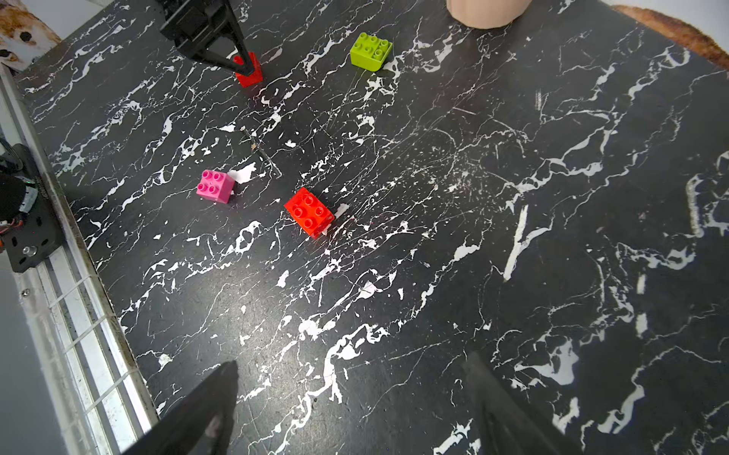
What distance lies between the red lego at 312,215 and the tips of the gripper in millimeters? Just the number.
187
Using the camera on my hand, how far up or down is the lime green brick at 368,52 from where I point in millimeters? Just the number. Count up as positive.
133
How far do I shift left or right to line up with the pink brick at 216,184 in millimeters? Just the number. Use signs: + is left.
174
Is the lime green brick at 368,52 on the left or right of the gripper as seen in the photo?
right
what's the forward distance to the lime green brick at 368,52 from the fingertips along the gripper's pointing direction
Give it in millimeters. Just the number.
334
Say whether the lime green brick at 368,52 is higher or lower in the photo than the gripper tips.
higher
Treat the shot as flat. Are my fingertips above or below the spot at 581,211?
below
